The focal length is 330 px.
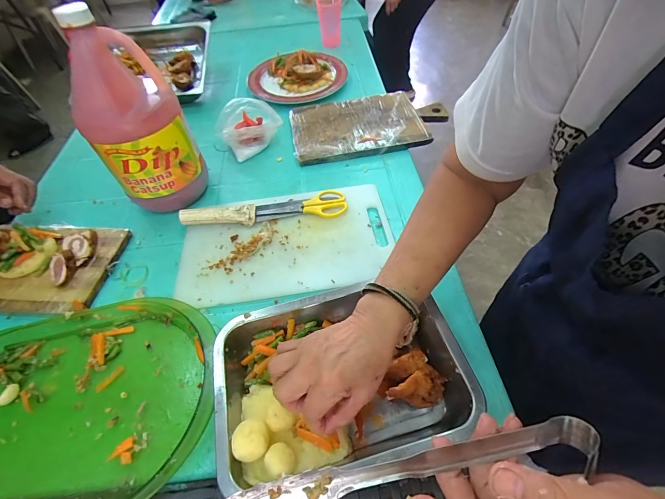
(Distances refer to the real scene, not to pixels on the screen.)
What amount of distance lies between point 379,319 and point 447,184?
15.8 cm

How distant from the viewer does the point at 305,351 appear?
0.31m

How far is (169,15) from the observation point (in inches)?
44.35

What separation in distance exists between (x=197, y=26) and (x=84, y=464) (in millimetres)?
976

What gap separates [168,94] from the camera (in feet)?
1.58

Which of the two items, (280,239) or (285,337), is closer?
(285,337)

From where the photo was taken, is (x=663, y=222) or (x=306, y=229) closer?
(x=663, y=222)

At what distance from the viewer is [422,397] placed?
1.128ft

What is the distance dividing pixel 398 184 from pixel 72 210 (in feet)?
1.99

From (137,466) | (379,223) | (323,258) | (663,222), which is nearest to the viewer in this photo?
(663,222)

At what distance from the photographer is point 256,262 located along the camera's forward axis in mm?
491

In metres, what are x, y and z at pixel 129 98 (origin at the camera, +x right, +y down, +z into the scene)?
(-0.281, -0.208, 0.454)

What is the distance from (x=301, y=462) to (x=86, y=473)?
231 mm

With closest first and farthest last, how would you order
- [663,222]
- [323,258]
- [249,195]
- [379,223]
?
[663,222] < [323,258] < [379,223] < [249,195]

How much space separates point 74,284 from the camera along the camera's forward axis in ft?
1.58

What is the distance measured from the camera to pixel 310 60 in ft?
2.59

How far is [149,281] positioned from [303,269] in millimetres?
234

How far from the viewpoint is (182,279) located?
492 millimetres

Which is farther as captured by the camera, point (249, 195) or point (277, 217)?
point (249, 195)

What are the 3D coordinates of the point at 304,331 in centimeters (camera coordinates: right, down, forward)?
(-3.4, 10.0, 39.9)

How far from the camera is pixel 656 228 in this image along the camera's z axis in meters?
0.21

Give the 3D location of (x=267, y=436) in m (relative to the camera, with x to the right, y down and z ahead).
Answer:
(-0.062, 0.177, 0.312)

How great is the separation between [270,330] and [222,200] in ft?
0.96
